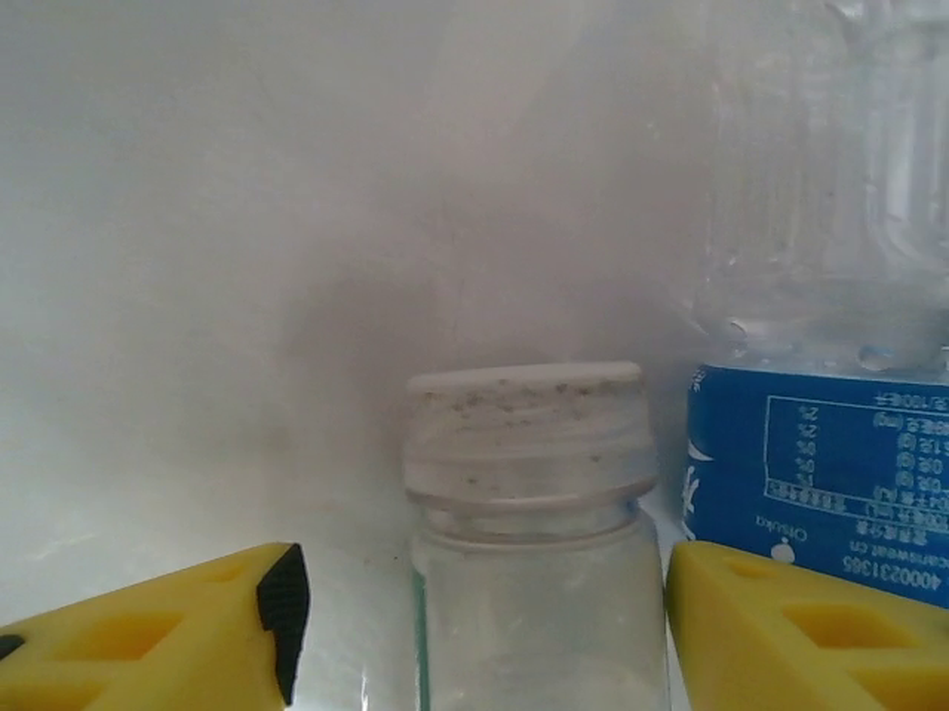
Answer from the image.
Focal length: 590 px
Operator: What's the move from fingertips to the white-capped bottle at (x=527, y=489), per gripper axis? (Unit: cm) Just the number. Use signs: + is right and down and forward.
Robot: (+0.6, -2.0, -0.4)
